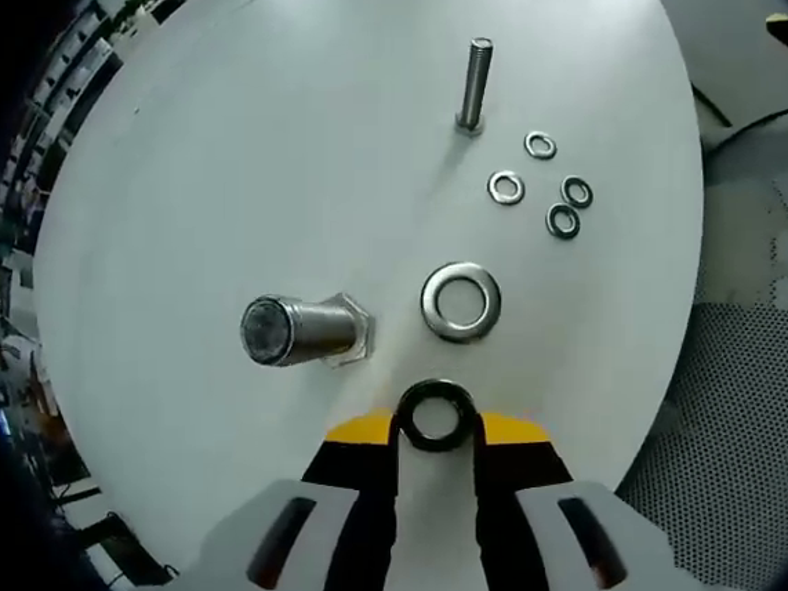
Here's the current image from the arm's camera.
Q1. Which direction, left or right, in the image should the slim steel bolt at 469,120 be carried to place it onto the short metal cylinder at 284,332?
A1. left

Q2. A horizontal scan of the image sees the short metal cylinder at 284,332 before the larger silver washer at 469,272. At which edge, right or left, does the scan finish?
A2. right

Q3. If something moved straight from the lens to each object at the same pace, which trip, to the short metal cylinder at 284,332 or the larger silver washer at 469,272, would be quicker?
A3. the short metal cylinder

Q4. Scanning this photo from bottom to top, which of the slim steel bolt at 469,120 or the short metal cylinder at 284,332 do you reach last?
A4. the slim steel bolt

